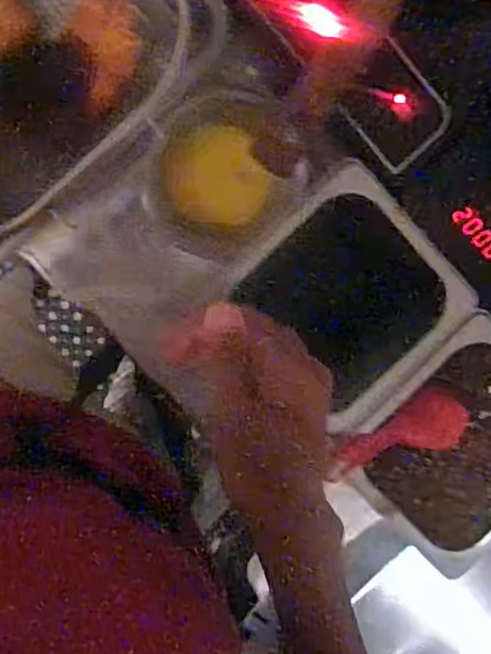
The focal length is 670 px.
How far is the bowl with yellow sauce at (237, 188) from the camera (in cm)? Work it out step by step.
Endpoints: (225, 89), (225, 261)
Actual span ~ 13.6 cm
Span in pixels = 261 - 89 = 172 px
Depth = focal length * actual span / span in pixels = 670 * 13.6 / 172 = 53.0 cm
